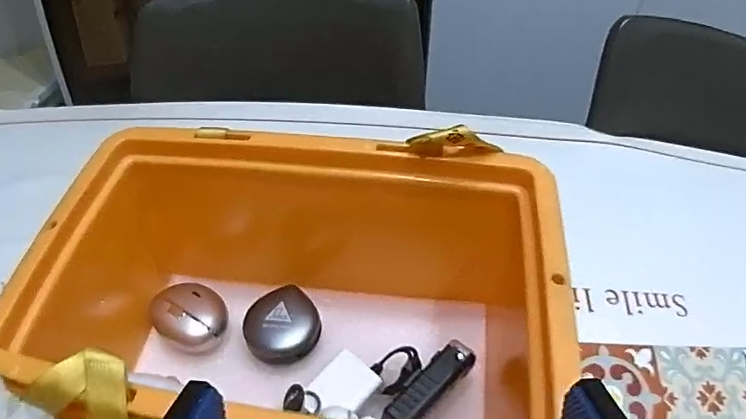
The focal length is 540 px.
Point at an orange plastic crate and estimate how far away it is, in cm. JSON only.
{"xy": [266, 209], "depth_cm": 35.2}
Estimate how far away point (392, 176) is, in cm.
32.4
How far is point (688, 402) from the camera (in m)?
0.362
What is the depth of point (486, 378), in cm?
35.9
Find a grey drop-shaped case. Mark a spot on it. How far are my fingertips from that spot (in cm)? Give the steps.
Where the fingertips would meet: pixel (397, 395), depth ≈ 12.9 cm
Grey drop-shaped case: pixel (281, 325), depth ≈ 35.7 cm
Ahead = object depth - fingertip depth = 35.7 - 12.9 = 22.8 cm
Right of the fingertips ≈ -7.7 cm
Down from the fingertips ≈ 1.6 cm
Straight-line distance = sqrt(ahead^2 + right^2 + down^2) = sqrt(22.8^2 + (-7.7)^2 + 1.6^2) = 24.1 cm
